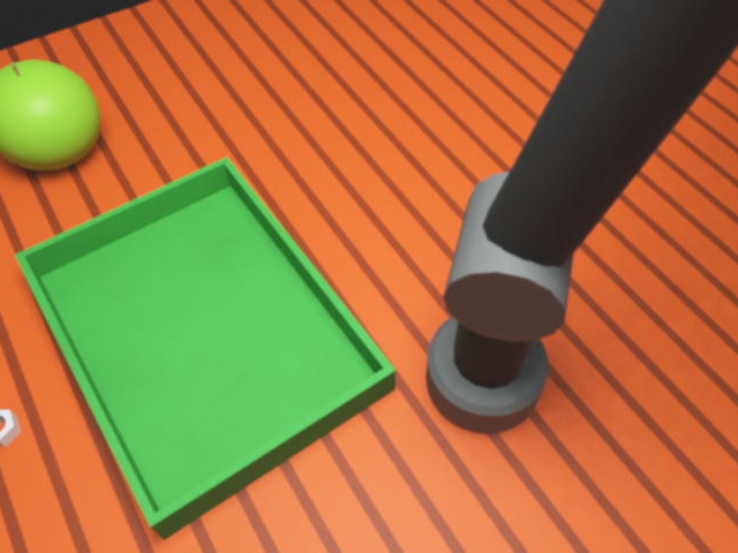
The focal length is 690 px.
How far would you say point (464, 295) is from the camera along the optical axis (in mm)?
307

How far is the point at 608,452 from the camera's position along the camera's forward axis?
1.330ft

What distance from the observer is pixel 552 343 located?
1.470 ft

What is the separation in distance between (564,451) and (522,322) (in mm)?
136

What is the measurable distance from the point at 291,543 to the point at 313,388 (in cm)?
9.2

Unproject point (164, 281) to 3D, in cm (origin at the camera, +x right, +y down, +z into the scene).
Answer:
(-14.1, 0.4, 48.1)

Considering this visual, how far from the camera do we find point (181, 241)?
0.501 metres

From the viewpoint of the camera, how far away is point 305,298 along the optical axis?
47.0 cm

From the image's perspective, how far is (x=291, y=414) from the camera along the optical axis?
1.386ft

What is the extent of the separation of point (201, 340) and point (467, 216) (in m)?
0.216

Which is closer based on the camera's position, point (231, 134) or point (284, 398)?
point (284, 398)

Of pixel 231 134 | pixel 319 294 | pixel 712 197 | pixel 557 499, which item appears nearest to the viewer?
pixel 557 499

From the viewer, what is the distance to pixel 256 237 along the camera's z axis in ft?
1.644

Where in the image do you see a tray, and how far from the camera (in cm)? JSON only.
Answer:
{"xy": [202, 340], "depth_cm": 45.4}

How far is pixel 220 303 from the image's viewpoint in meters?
0.470

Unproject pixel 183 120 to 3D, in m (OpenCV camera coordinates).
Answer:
(-0.153, -0.130, 0.578)

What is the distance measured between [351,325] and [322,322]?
0.120 feet

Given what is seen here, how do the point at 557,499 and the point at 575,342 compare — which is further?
the point at 575,342
